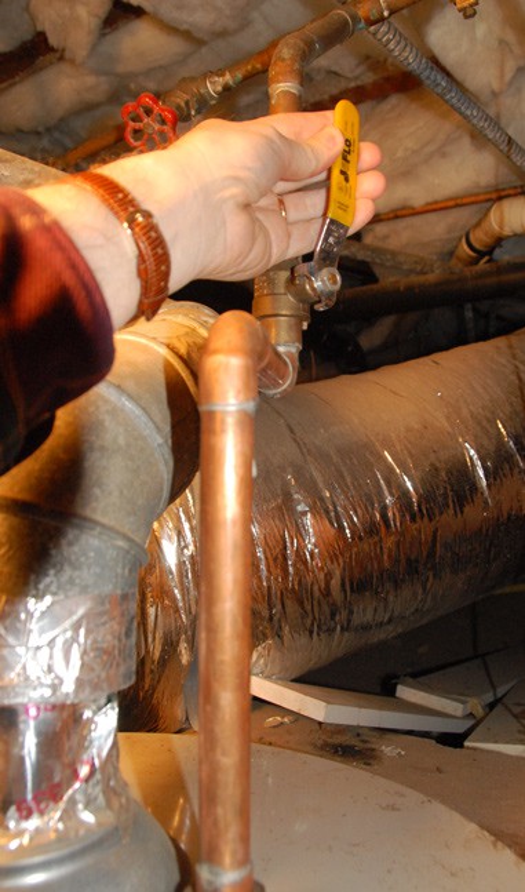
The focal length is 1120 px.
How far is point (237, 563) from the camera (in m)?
0.55
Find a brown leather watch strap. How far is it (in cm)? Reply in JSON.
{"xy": [141, 237], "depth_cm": 59.9}
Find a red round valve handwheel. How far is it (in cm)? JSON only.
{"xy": [149, 123], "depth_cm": 74.9}
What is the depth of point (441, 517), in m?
1.12
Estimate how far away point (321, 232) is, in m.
0.77
